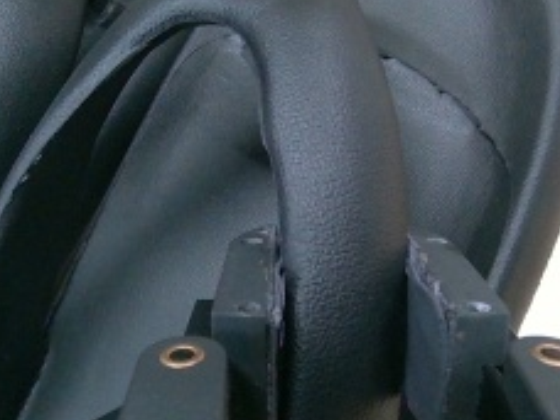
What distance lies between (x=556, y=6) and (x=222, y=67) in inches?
3.85

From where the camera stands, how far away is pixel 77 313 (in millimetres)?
164

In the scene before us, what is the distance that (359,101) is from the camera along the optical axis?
0.295ft

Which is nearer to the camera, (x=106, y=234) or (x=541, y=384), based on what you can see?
(x=541, y=384)

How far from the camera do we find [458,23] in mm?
148

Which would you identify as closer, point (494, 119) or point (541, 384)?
point (541, 384)

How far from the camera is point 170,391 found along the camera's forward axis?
0.205 ft

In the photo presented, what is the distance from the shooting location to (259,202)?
153 millimetres

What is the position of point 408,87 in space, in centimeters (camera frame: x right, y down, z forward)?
(3.6, -3.4, 14.9)

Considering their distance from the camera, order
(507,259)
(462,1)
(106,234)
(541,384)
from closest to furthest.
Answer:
(541,384)
(507,259)
(462,1)
(106,234)

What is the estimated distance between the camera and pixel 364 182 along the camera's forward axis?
86mm

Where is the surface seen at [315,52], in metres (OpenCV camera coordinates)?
(0.006, -0.027, 0.093)

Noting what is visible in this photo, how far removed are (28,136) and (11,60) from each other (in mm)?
22

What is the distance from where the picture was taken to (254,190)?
0.509 feet

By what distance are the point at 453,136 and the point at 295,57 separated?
58 millimetres

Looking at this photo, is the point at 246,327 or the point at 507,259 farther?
the point at 507,259

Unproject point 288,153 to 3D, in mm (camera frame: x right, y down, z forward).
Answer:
(1, -9, 88)

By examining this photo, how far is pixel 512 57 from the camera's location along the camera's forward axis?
0.130 meters

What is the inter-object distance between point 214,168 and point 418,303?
97 millimetres

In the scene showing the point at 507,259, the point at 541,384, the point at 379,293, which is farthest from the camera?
the point at 507,259

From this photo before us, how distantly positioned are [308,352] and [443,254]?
0.027 m

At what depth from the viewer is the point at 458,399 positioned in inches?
2.81

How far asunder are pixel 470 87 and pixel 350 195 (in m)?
0.070
